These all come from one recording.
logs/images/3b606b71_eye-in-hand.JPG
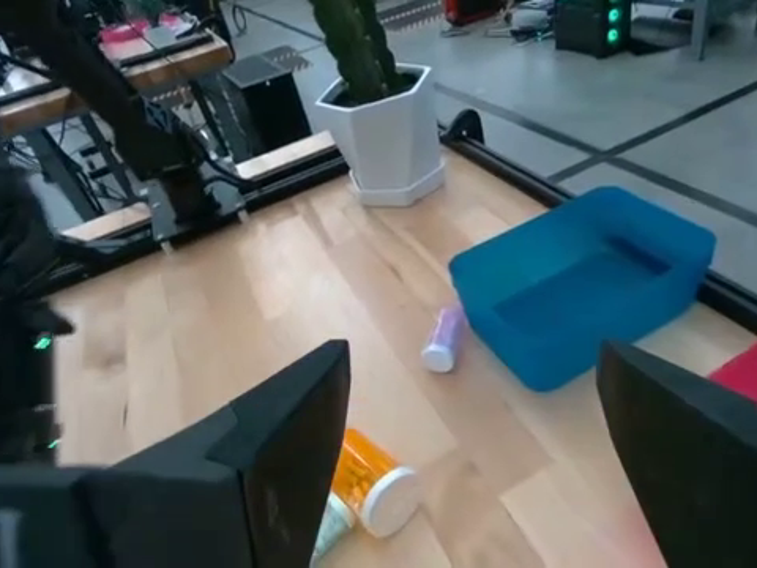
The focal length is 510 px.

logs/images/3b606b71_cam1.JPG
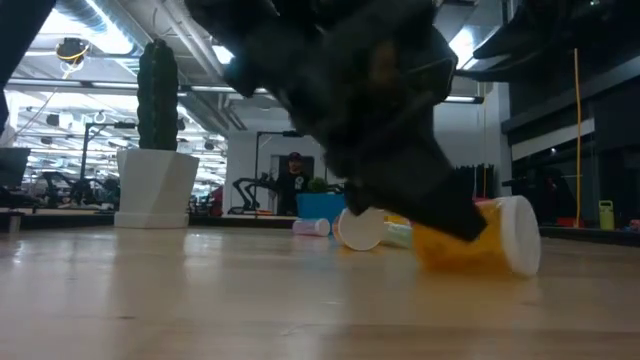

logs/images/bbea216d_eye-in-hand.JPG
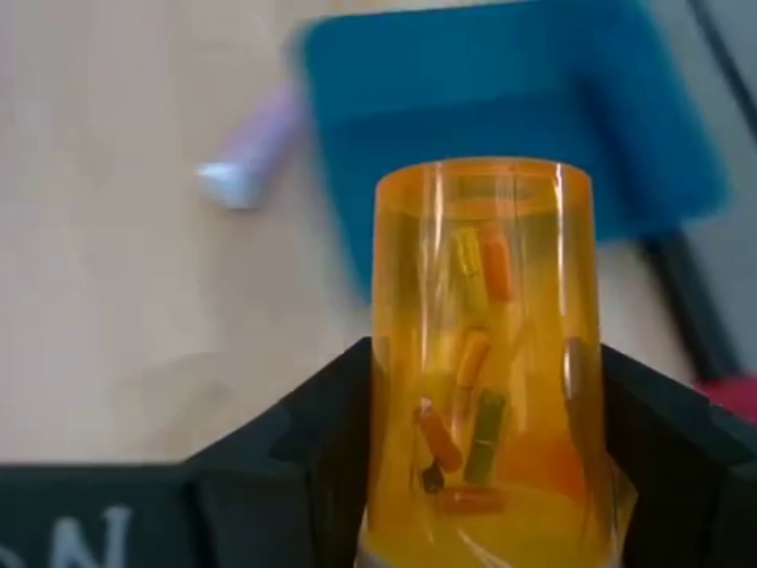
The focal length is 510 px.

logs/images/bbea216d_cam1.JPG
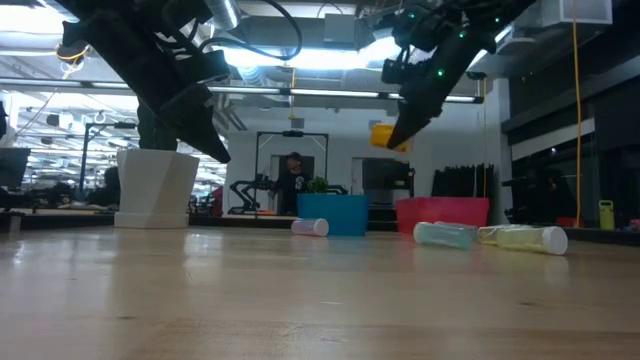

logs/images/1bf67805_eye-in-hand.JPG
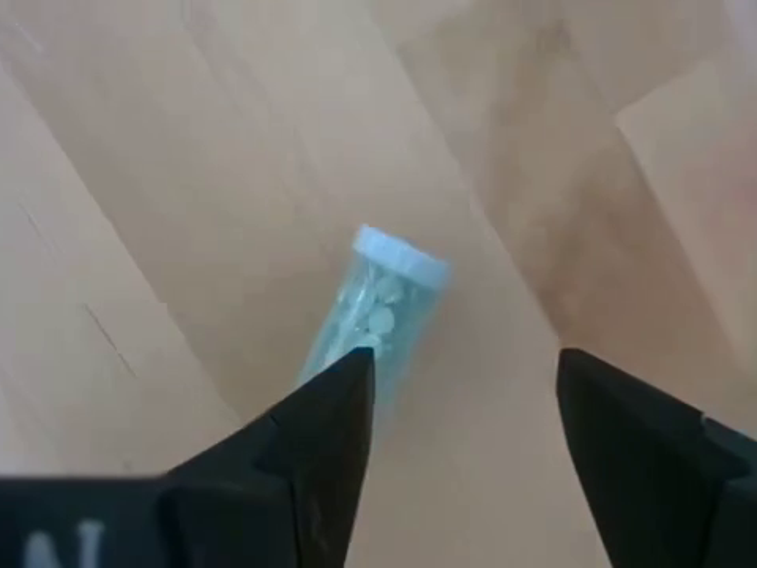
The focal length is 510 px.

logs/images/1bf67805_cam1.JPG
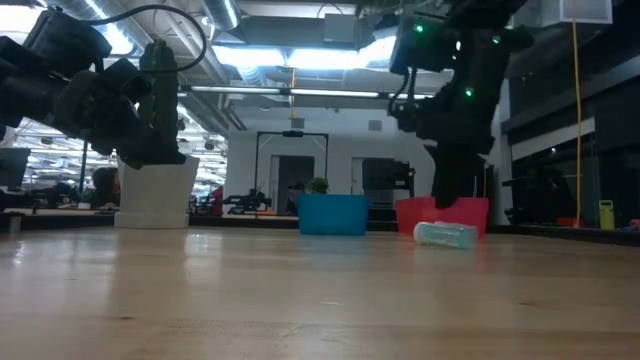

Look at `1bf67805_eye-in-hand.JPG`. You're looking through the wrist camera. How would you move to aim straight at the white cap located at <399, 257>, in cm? left 1.6 cm, up 1.8 cm
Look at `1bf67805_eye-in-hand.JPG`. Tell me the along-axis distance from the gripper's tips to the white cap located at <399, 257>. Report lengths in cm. 2.3 cm
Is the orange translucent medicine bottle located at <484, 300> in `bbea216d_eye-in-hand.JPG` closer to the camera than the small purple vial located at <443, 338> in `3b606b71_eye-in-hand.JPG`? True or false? true
